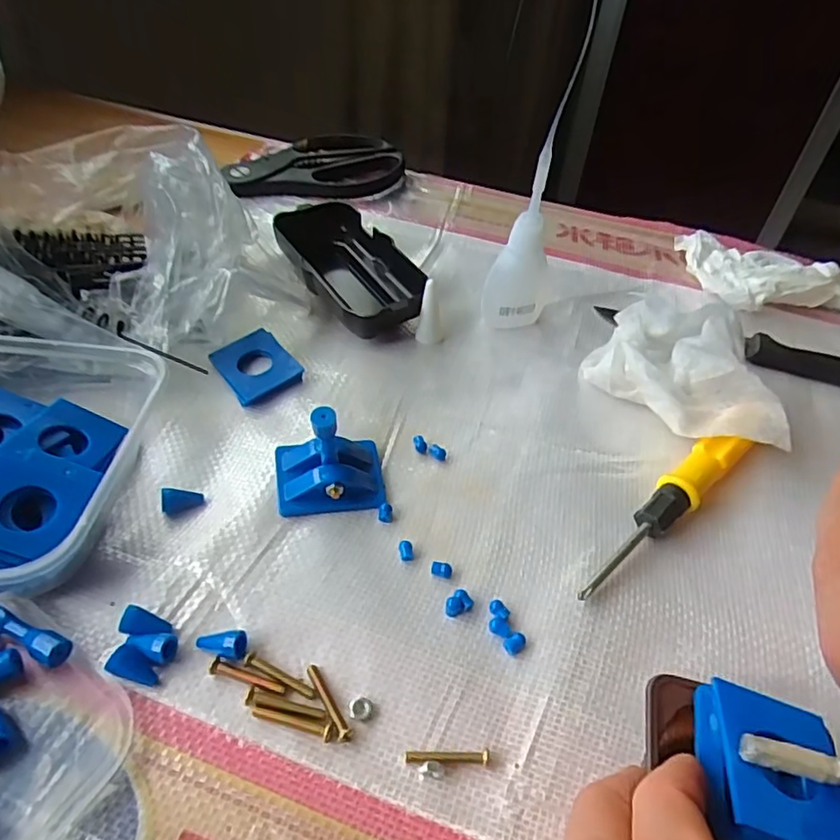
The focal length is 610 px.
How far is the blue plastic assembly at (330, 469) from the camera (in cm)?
24.4
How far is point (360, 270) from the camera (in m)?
0.34
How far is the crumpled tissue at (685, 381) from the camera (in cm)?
28.8
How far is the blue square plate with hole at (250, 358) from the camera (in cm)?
30.0
